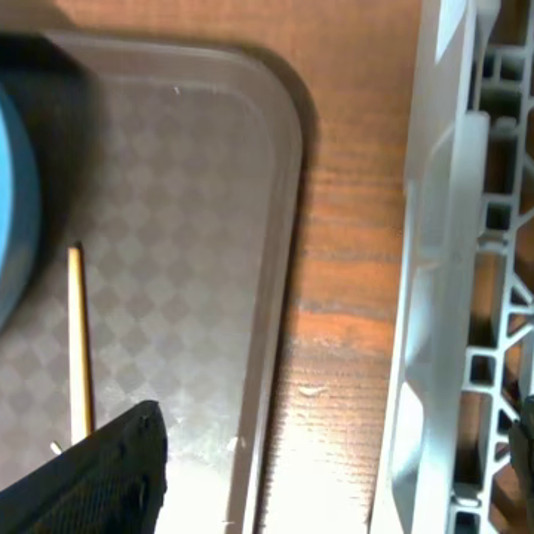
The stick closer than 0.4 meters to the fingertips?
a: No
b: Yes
b

